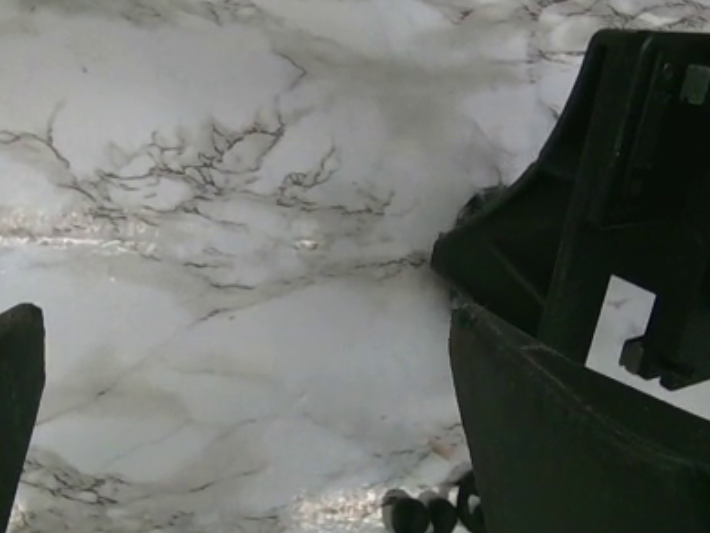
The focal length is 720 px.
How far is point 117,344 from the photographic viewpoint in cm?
27.3

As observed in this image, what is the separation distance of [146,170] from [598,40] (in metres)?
0.176

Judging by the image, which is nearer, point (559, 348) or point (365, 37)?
point (559, 348)

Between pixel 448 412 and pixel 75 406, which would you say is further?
pixel 448 412

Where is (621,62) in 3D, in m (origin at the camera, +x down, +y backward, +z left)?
(-0.050, -0.178, -0.064)

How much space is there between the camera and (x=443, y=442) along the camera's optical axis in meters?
0.310

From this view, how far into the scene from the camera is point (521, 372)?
4.33 inches

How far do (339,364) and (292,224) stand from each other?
0.201ft

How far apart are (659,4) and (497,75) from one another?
99 mm

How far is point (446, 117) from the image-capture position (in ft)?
1.058

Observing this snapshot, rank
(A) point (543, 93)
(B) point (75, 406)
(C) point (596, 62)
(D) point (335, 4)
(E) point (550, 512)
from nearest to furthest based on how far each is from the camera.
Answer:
(E) point (550, 512), (C) point (596, 62), (B) point (75, 406), (D) point (335, 4), (A) point (543, 93)

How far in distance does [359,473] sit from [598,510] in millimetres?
221

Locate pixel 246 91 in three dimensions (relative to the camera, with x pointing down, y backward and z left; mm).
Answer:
(-74, -296, 46)

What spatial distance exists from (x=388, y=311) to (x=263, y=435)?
0.240ft

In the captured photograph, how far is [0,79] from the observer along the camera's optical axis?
0.266 metres

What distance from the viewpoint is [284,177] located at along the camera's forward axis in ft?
0.978

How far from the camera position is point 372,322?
305 mm

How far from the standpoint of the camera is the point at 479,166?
32.5cm

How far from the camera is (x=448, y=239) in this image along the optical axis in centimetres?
27.0

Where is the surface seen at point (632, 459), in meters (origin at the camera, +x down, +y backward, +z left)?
(0.020, -0.078, -0.029)

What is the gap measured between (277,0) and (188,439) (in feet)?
0.617

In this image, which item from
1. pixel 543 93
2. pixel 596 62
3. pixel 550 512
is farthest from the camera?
pixel 543 93
